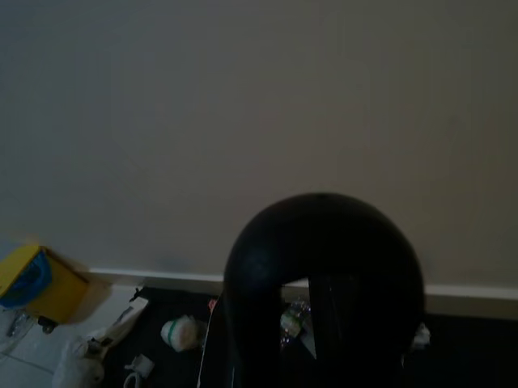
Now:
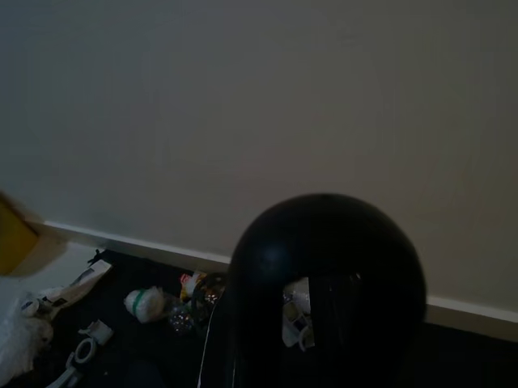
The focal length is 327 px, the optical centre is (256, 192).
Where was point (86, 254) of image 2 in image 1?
[127, 294]
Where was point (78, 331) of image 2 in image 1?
[124, 367]
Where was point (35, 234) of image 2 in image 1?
[85, 282]
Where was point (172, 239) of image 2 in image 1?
[196, 268]
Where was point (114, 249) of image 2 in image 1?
[151, 285]
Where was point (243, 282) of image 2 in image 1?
on the gripper
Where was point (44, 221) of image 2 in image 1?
[90, 269]
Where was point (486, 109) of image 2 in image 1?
[430, 86]
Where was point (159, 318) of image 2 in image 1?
[194, 346]
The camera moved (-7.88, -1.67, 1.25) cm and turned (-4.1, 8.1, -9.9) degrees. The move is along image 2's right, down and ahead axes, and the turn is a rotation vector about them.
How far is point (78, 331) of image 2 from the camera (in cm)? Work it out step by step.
In image 1: (124, 367)
Lens distortion: small
Corrected for the turn = (124, 367) rotated by (4.1, -8.1, 9.9) degrees = (44, 320)
Disparity in x = 44 − 78 = -34 px
Pixels from centre = 44 − 256 = -212 px
Depth = (focal length × move right − pixels from centre × move ahead) ÷ disparity = (327 × (-7.88) − (-212) × 1.25) ÷ (-34) = (-2576.76 − (-265)) ÷ (-34) = -2311.76 ÷ (-34) = 68.0 cm
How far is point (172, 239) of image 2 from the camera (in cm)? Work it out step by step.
In image 1: (196, 268)
Lens distortion: small
Corrected for the turn = (196, 268) rotated by (4.1, -8.1, 9.9) degrees = (137, 231)
Disparity in x = 137 − 172 = -35 px
Pixels from centre = 137 − 256 = -119 px
Depth = (focal length × move right − pixels from centre × move ahead) ÷ disparity = (327 × (-7.88) − (-119) × 1.25) ÷ (-35) = (-2576.76 − (-148.75)) ÷ (-35) = -2428.01 ÷ (-35) = 69.4 cm
